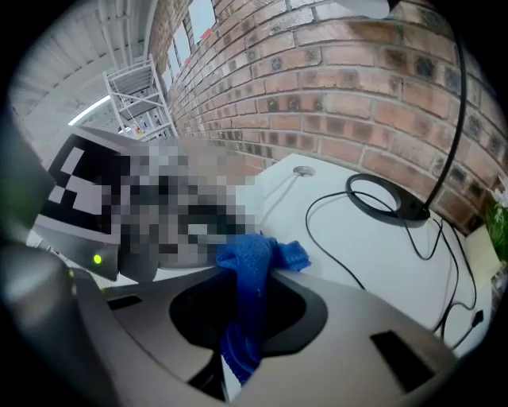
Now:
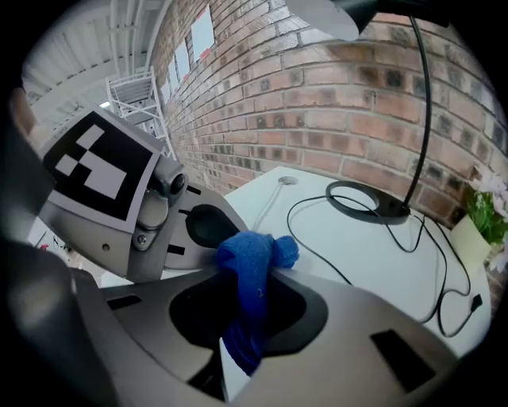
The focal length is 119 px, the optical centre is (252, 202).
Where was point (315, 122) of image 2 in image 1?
[335, 106]
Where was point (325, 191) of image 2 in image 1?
[345, 186]
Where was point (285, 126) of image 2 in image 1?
[300, 110]
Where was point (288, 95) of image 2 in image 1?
[304, 75]
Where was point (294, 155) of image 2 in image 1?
[310, 142]
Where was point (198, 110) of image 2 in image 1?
[203, 94]
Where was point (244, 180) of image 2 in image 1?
[254, 167]
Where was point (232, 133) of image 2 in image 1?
[241, 117]
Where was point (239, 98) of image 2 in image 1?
[247, 79]
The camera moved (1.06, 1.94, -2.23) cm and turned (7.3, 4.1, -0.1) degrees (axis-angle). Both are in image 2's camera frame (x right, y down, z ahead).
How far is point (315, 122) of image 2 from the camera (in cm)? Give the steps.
Match in image 1: (335, 106)
Lens distortion: too large to triangulate
Depth by eye ~ 27.5 cm
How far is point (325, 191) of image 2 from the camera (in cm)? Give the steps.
Match in image 1: (345, 186)
Lens distortion: too large to triangulate
Depth by eye ~ 26.0 cm
